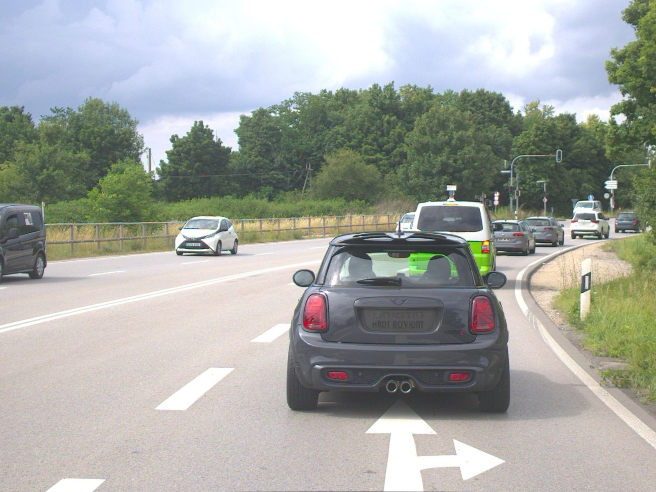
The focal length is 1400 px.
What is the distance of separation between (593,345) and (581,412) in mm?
6060

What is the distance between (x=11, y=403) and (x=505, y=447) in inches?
169

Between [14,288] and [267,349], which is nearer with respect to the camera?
[267,349]

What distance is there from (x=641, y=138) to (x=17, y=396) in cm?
3368

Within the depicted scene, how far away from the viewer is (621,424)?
420 inches

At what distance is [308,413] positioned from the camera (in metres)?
10.4

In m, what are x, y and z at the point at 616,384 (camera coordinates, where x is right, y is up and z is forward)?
(2.63, -1.25, 12.77)

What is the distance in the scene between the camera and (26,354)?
15.5m

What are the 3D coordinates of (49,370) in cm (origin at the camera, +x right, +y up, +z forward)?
(-274, -122, 1386)

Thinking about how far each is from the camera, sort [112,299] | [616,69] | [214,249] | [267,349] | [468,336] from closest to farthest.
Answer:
1. [468,336]
2. [267,349]
3. [112,299]
4. [616,69]
5. [214,249]

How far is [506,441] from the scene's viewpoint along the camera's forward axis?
989 cm

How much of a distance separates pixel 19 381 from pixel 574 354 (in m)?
6.55

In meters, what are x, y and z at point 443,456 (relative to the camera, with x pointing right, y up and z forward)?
(0.75, -1.37, 9.19)

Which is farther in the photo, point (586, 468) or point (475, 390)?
point (475, 390)

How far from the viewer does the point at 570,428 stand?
10.6m

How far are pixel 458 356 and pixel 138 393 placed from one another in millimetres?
3423

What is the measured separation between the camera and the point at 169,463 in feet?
28.7

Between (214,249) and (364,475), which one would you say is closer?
(364,475)

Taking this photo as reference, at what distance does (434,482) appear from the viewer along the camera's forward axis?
27.0 ft

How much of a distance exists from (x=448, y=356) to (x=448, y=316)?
29 centimetres

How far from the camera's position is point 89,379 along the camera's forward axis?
519 inches

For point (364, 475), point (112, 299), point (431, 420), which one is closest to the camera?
point (364, 475)

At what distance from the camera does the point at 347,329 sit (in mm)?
10248
